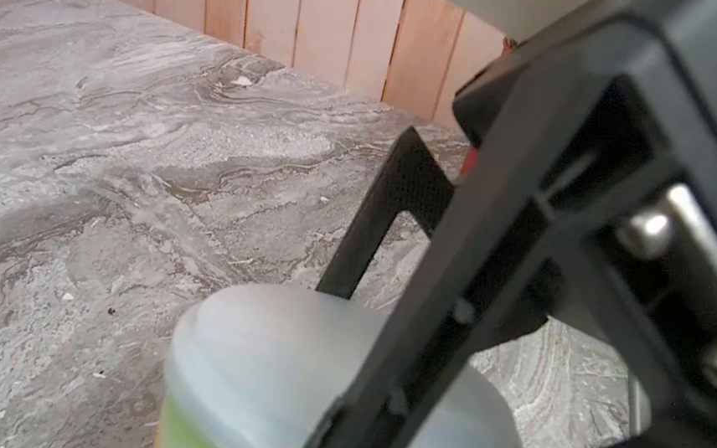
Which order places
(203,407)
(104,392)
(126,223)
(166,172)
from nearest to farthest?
(203,407), (104,392), (126,223), (166,172)

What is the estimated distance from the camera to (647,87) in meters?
0.063

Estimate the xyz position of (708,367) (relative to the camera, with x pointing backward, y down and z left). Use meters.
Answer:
(-0.073, 0.018, -0.046)

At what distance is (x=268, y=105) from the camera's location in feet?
1.801

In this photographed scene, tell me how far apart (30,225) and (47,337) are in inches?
3.68

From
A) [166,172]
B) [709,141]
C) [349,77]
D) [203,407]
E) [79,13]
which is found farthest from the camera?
[349,77]

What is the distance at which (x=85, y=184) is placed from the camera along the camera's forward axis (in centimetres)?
40.1

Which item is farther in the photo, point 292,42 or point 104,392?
point 292,42

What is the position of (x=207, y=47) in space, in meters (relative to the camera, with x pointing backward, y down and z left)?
(-0.622, -0.172, 0.162)

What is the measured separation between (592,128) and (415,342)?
3.3cm

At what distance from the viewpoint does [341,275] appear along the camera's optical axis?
0.520 ft

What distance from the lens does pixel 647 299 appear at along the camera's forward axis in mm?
74

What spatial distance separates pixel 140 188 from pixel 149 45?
24.3 centimetres

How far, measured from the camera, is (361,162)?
50.5cm

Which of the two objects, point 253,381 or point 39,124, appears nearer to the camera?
point 253,381

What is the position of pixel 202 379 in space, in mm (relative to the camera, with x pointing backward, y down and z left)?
(-97, 26, 28)

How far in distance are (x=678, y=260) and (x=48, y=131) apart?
46.8 cm

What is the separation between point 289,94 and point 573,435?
40.2 cm

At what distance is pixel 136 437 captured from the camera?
26.1 centimetres

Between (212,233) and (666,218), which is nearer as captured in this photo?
(666,218)

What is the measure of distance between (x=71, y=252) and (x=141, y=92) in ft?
0.705

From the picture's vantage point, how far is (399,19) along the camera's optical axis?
0.654 m

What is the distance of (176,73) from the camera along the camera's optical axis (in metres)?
0.561
